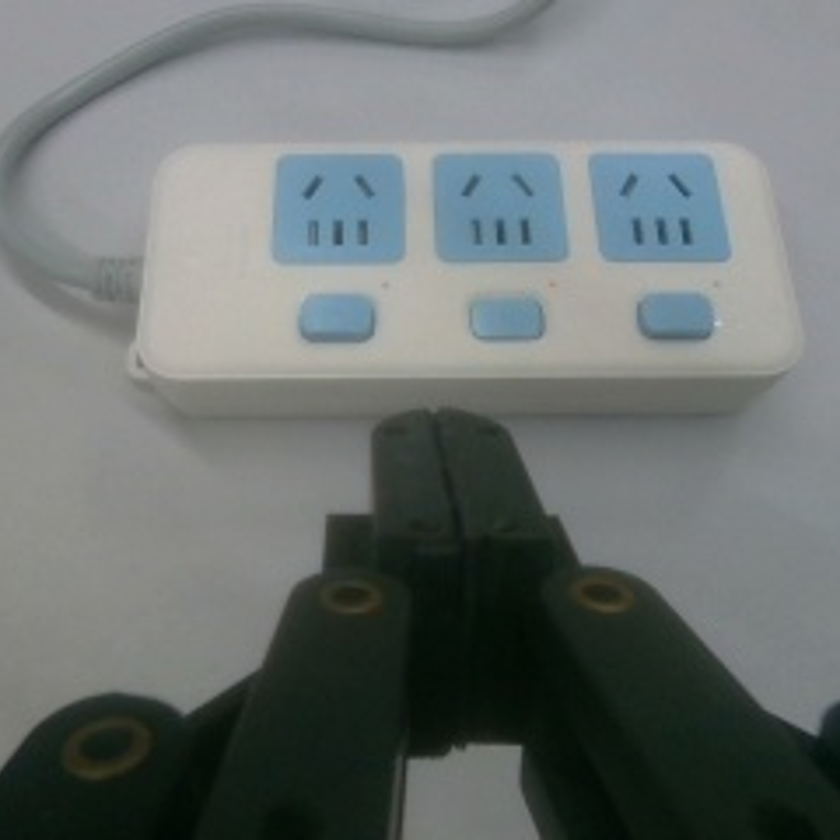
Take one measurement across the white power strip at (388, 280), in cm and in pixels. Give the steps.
Physical span ≈ 16.4 cm
Edges: (145, 280), (789, 280)
Span in the image = 789 - 145 = 644 px
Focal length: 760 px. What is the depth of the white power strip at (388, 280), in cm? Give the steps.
Distance from the camera = focal length × physical span / span in the image = 760 × 16.4 / 644 = 19.4 cm
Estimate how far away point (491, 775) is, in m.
0.181
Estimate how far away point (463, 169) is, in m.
0.203
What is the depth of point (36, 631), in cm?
19.3
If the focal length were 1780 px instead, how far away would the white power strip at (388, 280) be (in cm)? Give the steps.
Distance from the camera = focal length × physical span / span in the image = 1780 × 16.4 / 644 = 45.3 cm
